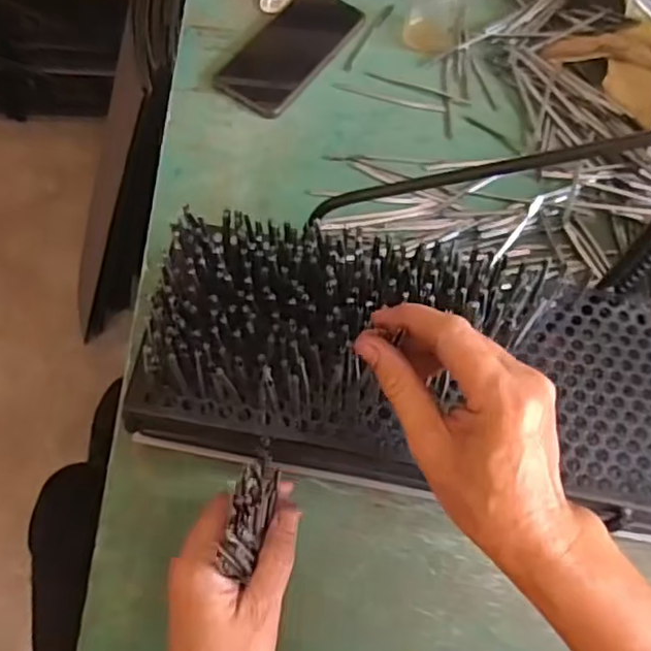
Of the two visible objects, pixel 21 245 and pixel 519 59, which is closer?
pixel 519 59

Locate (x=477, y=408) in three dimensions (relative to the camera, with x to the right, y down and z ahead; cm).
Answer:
(6.5, 3.5, 29.1)

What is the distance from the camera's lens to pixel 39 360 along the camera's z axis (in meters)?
1.123

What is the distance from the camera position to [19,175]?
47.53 inches

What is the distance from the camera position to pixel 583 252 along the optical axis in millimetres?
552

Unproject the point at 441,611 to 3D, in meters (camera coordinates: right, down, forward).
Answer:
(0.073, 0.180, 0.439)

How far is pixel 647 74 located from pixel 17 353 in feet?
3.331

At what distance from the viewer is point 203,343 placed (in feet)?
1.242

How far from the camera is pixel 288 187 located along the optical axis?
57.3 cm

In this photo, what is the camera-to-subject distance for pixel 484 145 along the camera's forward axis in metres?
0.601

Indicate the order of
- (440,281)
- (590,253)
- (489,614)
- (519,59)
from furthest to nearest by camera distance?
(519,59), (590,253), (489,614), (440,281)

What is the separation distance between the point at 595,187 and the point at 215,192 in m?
0.334

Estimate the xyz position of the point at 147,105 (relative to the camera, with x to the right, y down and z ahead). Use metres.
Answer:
(-0.175, -0.216, 0.621)

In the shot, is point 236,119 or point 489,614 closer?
point 489,614

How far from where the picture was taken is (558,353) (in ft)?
1.404

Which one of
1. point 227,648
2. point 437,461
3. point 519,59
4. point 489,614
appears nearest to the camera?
point 437,461

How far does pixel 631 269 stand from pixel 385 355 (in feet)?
0.677

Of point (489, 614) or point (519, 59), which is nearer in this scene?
point (489, 614)

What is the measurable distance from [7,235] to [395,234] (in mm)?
906

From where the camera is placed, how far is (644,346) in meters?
0.440

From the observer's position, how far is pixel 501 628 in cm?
44.1

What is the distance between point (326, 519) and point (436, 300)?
0.175 m

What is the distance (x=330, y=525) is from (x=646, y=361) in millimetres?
233
